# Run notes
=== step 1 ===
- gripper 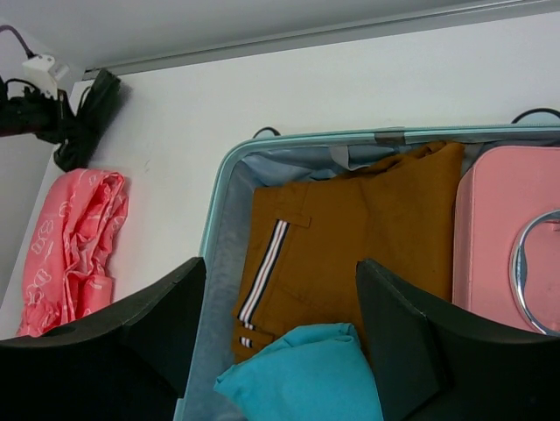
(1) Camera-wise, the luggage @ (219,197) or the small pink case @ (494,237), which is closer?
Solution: the small pink case
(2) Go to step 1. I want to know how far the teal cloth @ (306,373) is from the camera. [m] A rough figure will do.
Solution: 0.36 m
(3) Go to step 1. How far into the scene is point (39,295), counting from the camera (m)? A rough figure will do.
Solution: 0.61 m
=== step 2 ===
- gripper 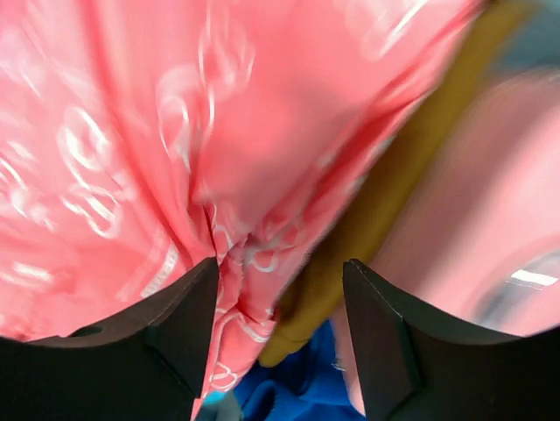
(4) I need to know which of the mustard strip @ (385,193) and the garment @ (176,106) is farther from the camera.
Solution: the mustard strip
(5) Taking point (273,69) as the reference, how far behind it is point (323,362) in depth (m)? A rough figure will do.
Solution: 0.13 m
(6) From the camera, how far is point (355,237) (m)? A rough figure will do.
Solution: 0.20 m
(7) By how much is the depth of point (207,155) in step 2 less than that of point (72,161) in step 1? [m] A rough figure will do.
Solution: 0.56 m
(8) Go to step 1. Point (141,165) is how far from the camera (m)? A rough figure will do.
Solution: 0.69 m
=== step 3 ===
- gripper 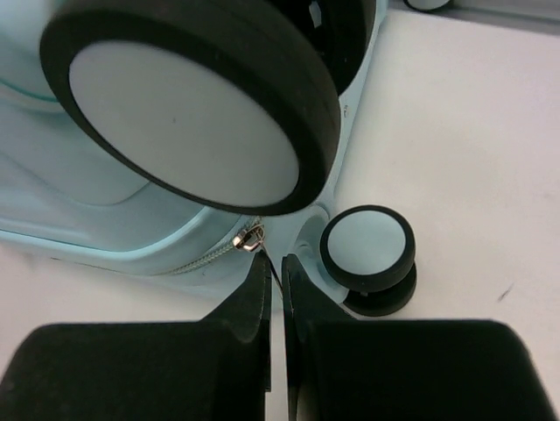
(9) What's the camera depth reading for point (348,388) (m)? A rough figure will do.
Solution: 0.04 m
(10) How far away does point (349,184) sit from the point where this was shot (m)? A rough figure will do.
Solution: 0.28 m
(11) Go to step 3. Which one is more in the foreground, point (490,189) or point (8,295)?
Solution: point (490,189)
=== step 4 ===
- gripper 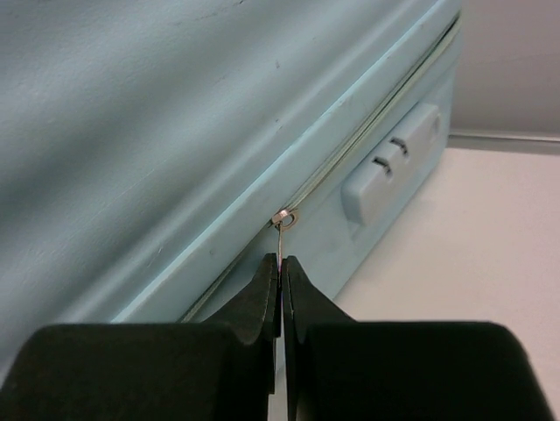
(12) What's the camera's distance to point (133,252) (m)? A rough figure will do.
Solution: 0.10 m
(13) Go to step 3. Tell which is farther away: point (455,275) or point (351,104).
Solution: point (351,104)
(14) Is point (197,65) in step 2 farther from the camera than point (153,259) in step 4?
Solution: yes
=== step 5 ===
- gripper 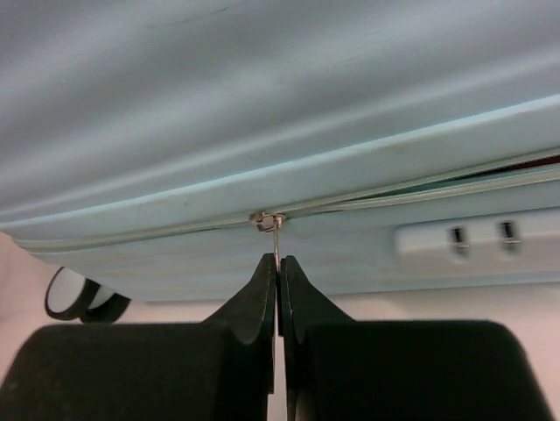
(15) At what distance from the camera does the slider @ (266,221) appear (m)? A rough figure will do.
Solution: 0.16 m
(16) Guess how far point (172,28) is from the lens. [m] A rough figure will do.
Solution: 0.11 m
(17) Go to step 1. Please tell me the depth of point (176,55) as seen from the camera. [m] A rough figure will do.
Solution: 0.77 m
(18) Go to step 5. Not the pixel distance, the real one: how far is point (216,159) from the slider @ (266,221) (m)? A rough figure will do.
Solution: 0.04 m
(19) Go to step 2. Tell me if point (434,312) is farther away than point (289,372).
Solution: no
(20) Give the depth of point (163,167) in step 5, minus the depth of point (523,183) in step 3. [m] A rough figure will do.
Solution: -0.08 m
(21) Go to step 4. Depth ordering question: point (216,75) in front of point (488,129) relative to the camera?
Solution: yes
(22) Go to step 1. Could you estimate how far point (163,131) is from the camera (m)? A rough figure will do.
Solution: 0.69 m
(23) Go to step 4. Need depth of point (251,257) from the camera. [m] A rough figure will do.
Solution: 0.14 m
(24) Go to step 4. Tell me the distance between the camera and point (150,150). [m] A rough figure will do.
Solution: 0.10 m
